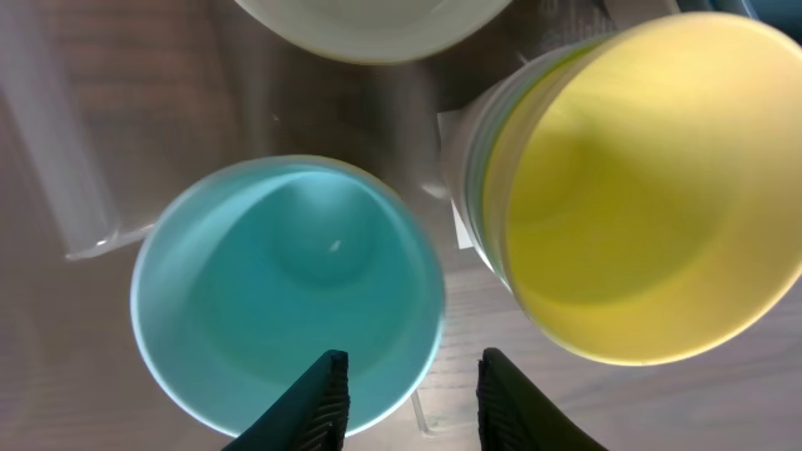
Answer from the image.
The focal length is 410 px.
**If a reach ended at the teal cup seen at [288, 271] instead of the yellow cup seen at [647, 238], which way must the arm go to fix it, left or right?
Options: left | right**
right

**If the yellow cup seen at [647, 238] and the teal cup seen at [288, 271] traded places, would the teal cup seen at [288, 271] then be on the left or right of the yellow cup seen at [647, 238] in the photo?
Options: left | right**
right

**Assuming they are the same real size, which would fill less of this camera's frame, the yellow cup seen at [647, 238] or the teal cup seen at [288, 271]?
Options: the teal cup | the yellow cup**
the teal cup

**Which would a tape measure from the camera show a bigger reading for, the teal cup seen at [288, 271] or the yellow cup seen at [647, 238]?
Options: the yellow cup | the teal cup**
the teal cup

